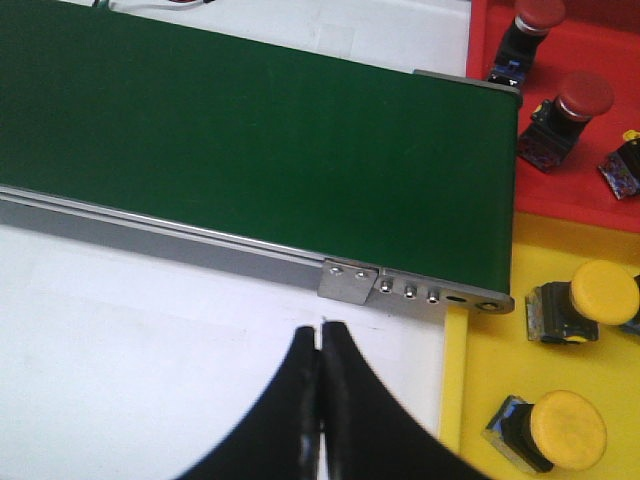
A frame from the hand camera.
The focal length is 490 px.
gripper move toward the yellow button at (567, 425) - right 12 cm, then down 11 cm, then forward 10 cm
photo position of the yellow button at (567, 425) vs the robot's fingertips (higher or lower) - lower
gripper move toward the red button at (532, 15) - right 16 cm, then up 9 cm, then forward 31 cm
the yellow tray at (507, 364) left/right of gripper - right
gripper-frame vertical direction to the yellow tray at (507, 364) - down
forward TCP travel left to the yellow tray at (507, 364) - 19 cm
